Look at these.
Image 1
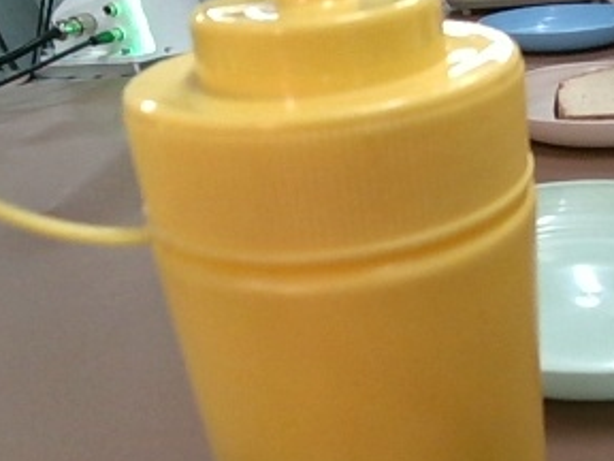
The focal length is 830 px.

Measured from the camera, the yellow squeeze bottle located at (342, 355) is 11.5 centimetres away.
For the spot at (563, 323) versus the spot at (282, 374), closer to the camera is the spot at (282, 374).
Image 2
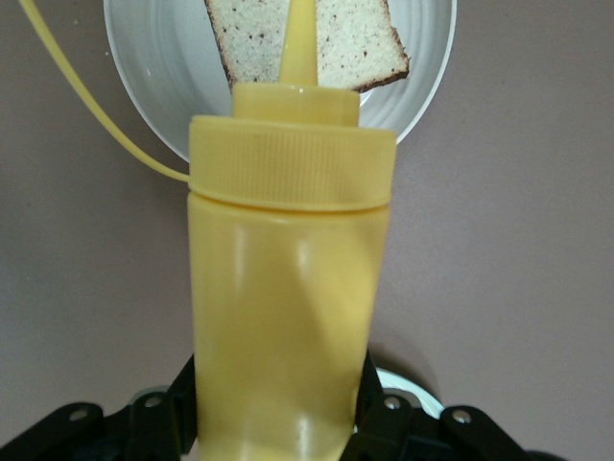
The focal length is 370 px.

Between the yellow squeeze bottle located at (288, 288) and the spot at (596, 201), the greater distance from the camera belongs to the spot at (596, 201).
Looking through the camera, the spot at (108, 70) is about 23.9 centimetres away.
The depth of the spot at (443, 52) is 21.2 centimetres.
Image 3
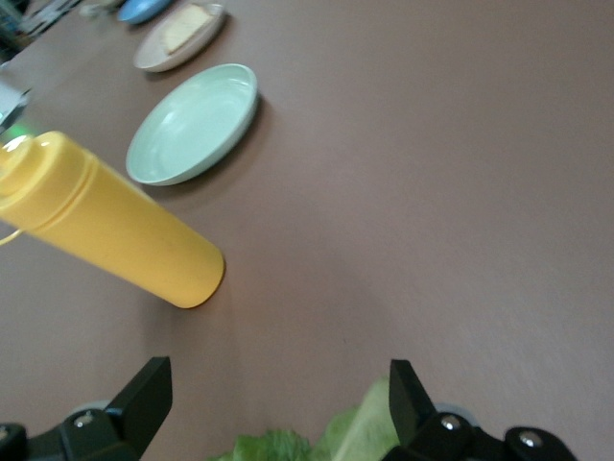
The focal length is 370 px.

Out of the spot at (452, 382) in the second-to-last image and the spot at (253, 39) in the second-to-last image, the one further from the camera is the spot at (452, 382) in the second-to-last image.
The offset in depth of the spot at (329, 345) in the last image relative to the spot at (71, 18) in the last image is -112.1 centimetres.
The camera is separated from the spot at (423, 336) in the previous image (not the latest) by 28.0 centimetres.
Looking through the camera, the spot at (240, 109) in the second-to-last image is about 8.8 centimetres away.
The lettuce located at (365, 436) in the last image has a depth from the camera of 18.9 centimetres.
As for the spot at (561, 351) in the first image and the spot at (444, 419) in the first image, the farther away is the spot at (561, 351) in the first image.
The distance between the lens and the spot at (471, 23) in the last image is 35.6 centimetres.
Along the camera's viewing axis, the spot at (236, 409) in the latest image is 25.9 centimetres out.
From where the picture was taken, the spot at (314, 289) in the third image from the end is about 11.1 centimetres away.
